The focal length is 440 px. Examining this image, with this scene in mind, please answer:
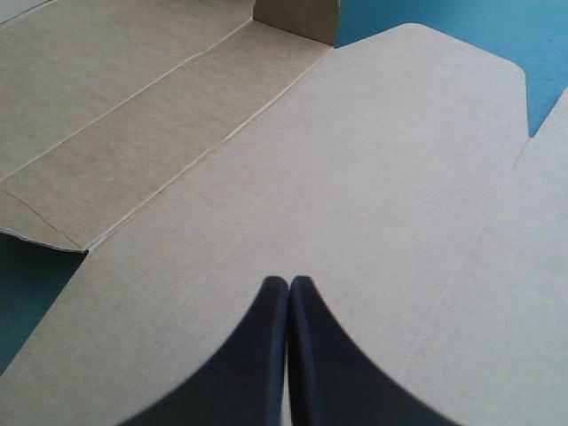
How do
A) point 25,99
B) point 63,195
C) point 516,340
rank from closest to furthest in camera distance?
point 516,340, point 63,195, point 25,99

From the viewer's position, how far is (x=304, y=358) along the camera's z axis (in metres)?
0.080

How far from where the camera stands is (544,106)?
380 millimetres

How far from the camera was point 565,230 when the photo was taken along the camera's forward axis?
0.298 meters

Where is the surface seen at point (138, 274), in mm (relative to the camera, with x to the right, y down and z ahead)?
(-87, 50, 267)

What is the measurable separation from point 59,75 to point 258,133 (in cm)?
18.9

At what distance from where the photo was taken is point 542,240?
29.3cm

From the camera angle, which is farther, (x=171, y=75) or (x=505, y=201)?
(x=171, y=75)

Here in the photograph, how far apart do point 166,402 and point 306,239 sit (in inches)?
8.85

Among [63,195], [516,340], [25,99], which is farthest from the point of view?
[25,99]

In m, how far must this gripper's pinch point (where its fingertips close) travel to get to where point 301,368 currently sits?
0.044

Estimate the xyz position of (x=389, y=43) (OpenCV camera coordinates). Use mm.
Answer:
(104, -146, 432)

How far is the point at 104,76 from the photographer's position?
38.7cm

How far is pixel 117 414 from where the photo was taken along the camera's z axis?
0.219 meters

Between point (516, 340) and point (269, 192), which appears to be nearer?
point (516, 340)

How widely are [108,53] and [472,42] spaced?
351mm

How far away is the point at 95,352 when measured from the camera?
23.8 centimetres

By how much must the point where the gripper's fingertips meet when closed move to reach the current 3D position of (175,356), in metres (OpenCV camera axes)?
(-0.059, 0.056, 0.116)

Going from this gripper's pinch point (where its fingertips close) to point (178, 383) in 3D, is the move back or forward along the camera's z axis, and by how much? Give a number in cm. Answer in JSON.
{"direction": "forward", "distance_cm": 10.7}

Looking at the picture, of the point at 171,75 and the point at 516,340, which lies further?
the point at 171,75

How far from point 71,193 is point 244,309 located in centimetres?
15.0

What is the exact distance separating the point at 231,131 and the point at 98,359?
18.7 cm

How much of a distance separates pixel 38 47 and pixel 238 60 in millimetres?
187

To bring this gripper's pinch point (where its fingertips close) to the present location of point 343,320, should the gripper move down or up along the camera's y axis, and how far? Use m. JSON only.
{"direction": "down", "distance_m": 0.042}

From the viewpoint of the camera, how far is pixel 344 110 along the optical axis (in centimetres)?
36.8

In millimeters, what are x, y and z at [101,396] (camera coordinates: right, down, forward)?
(-92, 103, 224)

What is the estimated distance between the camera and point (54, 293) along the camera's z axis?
0.852 ft
